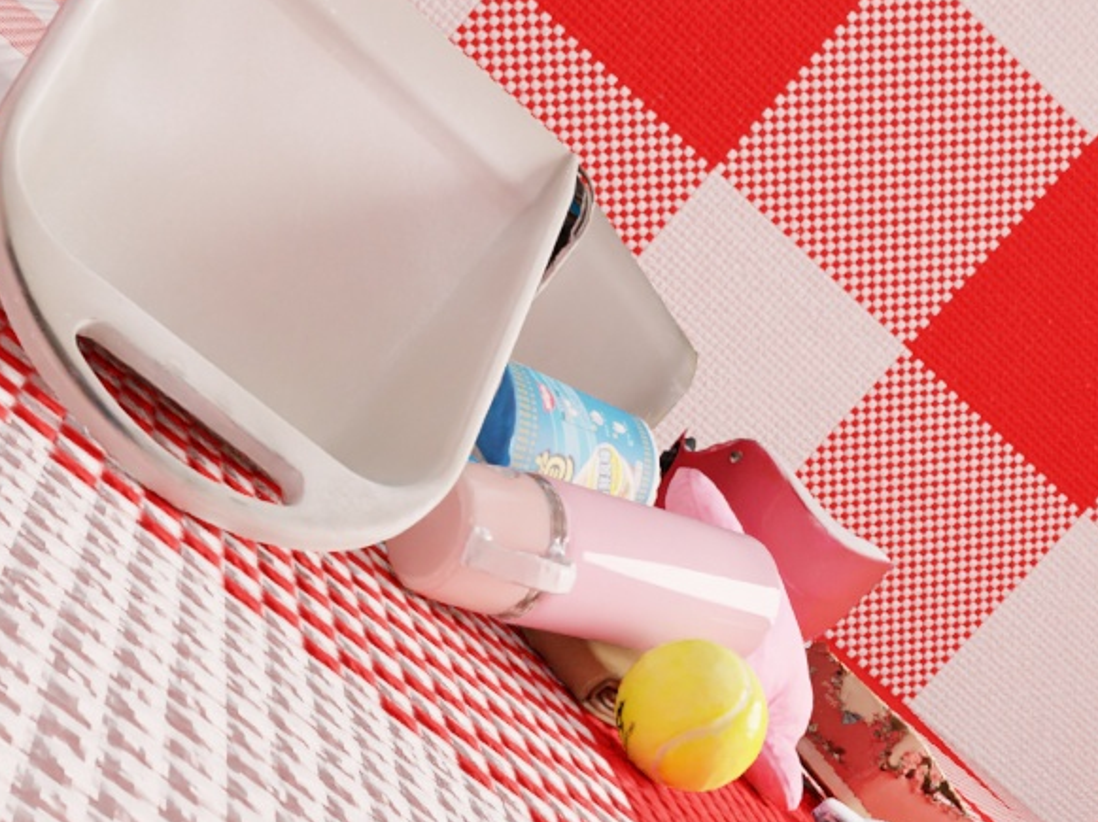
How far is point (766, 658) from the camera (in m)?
0.93
